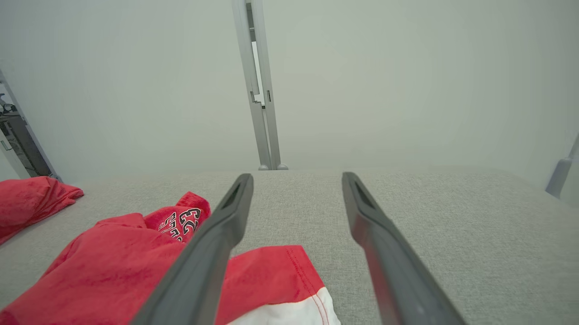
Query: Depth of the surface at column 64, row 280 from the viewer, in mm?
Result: 171 mm
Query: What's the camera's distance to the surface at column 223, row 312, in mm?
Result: 169 mm
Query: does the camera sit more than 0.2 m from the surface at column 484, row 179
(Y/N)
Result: Y
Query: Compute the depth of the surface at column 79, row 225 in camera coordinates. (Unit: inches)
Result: 14.2 in
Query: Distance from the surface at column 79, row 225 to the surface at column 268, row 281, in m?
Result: 0.364 m
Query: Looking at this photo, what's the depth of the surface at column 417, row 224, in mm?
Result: 295 mm
